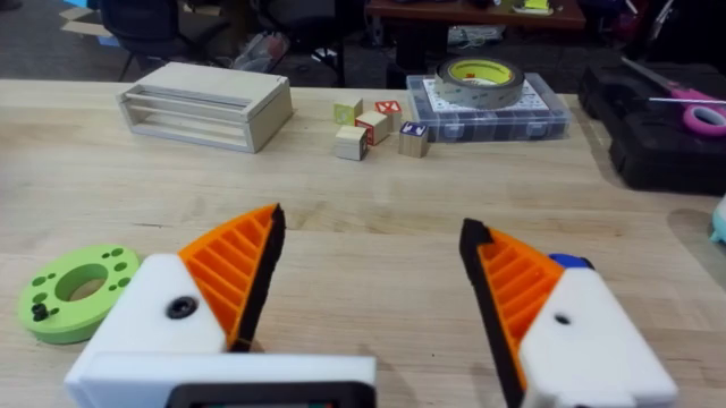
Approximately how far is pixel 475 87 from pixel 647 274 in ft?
0.896

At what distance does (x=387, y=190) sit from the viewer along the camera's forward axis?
452mm

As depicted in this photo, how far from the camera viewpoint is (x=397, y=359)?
30.2cm

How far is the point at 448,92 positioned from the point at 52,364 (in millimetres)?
473

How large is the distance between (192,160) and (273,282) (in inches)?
8.81

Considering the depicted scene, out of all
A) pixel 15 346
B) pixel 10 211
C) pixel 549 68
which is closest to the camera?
pixel 15 346

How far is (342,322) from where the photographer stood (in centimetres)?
32.6

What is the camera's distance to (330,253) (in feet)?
1.251

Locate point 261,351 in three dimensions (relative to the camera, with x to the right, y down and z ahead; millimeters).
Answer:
(-79, 115, 308)

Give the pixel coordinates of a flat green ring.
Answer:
(72, 296)

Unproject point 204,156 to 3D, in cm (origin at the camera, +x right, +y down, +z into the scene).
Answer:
(-19.7, -4.9, 50.0)

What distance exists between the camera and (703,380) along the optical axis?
0.291 metres

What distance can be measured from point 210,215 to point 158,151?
6.04 inches

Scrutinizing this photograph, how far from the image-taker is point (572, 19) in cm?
121.6

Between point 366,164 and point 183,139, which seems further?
point 183,139

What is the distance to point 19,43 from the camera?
129.49 inches

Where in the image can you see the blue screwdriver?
(570, 261)

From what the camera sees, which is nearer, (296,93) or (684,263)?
(684,263)

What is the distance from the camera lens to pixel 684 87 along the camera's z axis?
1.596 ft
